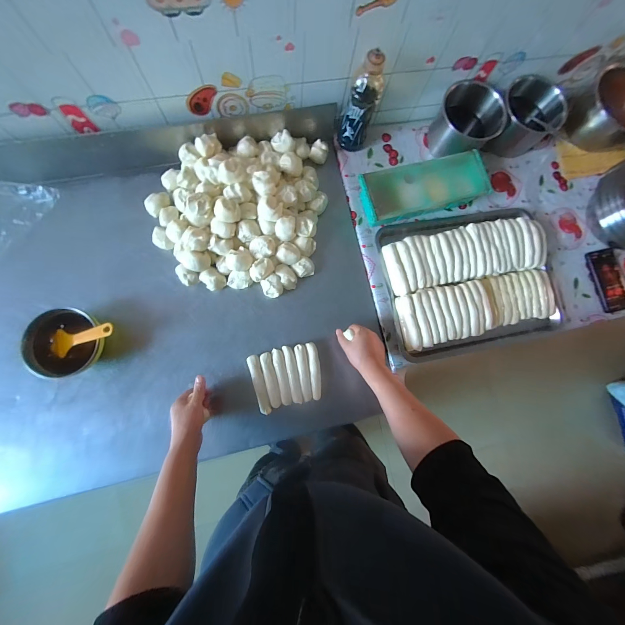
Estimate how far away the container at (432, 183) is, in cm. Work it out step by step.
Edges: (361, 202), (488, 172)
Physical span: about 31.9 cm
Span in the image = sqrt((488 - 361)^2 + (202 - 172)^2) = 130 px
Focal length: about 290 px
Depth = focal length * physical span / span in the image = 290 * 31.9 / 130 = 71.2 cm
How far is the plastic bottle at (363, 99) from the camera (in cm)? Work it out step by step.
Edges: (380, 49), (346, 150)
Physical span: about 24.0 cm
Span in the image = sqrt((380 - 346)^2 + (150 - 49)^2) = 107 px
Depth = focal length * physical span / span in the image = 290 * 24.0 / 107 = 65.0 cm
